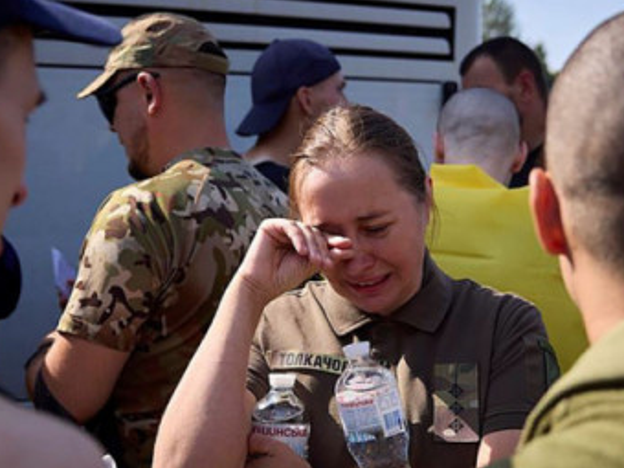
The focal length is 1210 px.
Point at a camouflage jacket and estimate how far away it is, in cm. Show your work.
Pixel: (162, 281)
Edges: (114, 450), (213, 149)
Size in the image = sqrt((213 - 114)**2 + (450 - 149)**2) = 317 px
Real size ~ 40.7 cm
Distance = focal length * real size / size in the image = 1210 * 40.7 / 317 = 155.4 cm
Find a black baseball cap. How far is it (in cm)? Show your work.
Pixel: (283, 79)
Edges: (237, 133), (318, 43)
Size in the image = sqrt((318 - 237)**2 + (133 - 43)**2) = 121 px
Real size ~ 20.9 cm
Distance = focal length * real size / size in the image = 1210 * 20.9 / 121 = 209.0 cm
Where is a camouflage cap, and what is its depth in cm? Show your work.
Pixel: (162, 48)
Edges: (78, 94), (215, 39)
Size in the image = sqrt((215 - 78)**2 + (94 - 39)**2) = 148 px
Real size ~ 21.8 cm
Distance = focal length * real size / size in the image = 1210 * 21.8 / 148 = 178.2 cm
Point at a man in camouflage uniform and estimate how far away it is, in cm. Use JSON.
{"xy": [160, 300], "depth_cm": 153.5}
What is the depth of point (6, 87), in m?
0.912
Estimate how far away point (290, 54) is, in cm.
210.1
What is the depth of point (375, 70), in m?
2.489
